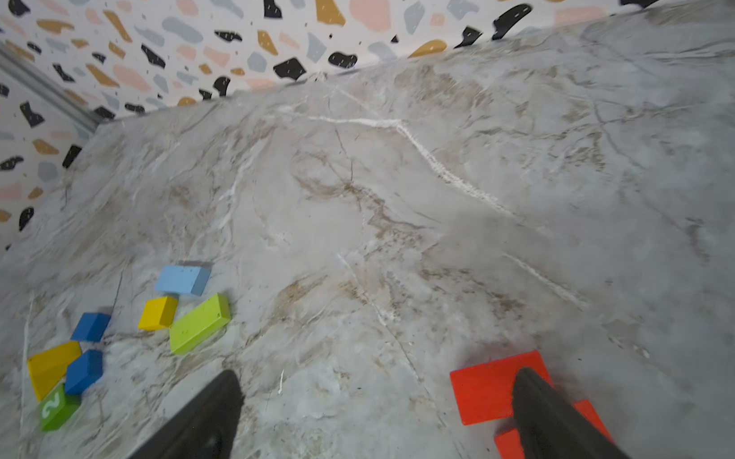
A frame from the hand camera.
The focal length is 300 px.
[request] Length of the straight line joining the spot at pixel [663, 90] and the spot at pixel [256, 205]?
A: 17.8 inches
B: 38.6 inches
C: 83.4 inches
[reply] A
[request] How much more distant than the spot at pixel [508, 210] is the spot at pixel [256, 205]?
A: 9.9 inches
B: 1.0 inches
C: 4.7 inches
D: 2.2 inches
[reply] C
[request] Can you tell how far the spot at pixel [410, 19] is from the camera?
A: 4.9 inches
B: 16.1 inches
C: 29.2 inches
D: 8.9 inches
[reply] B
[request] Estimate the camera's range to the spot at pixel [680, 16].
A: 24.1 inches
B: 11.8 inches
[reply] B
